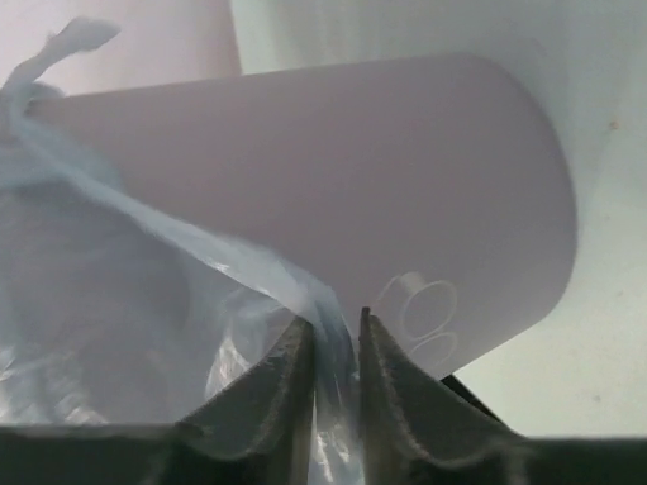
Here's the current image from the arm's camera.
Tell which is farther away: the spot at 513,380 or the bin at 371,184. the spot at 513,380
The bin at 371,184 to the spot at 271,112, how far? 52 mm
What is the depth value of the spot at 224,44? 776 mm
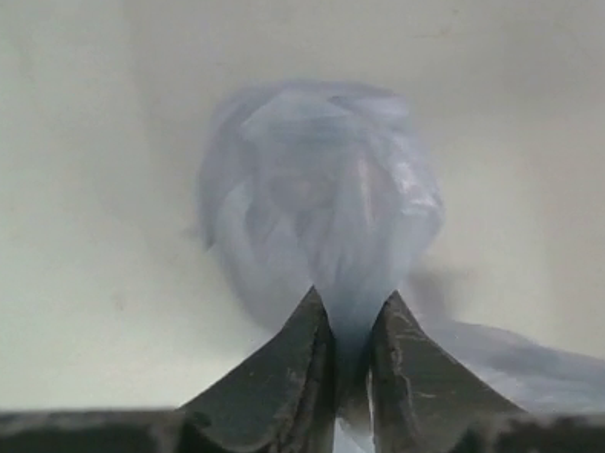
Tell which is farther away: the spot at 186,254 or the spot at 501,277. the spot at 501,277
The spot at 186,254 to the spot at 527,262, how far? 269 mm
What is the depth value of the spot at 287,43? 443 mm
